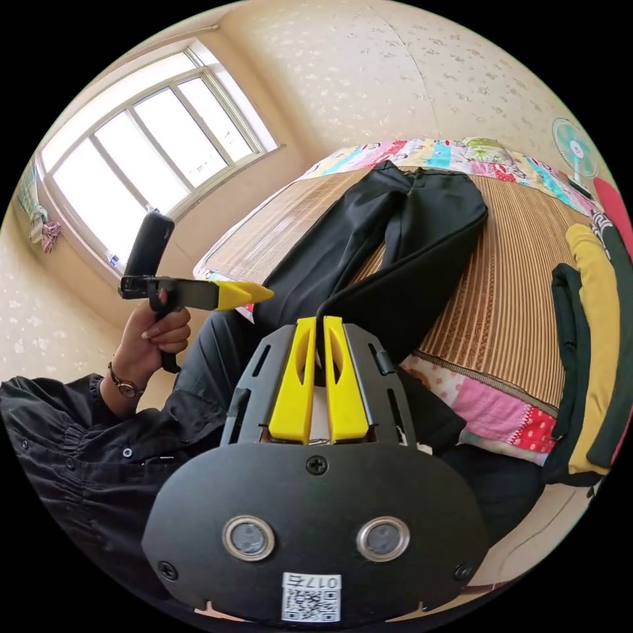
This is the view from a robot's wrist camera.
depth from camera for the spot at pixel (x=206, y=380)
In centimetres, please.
Looks like 40 centimetres.
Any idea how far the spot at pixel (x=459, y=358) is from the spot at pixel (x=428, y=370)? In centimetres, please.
About 5 centimetres, straight-line.
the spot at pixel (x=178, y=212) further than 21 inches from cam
Yes
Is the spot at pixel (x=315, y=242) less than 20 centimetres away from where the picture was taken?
No
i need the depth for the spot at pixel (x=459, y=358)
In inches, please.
9 inches from the camera.
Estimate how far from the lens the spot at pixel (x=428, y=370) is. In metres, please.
0.25 metres.
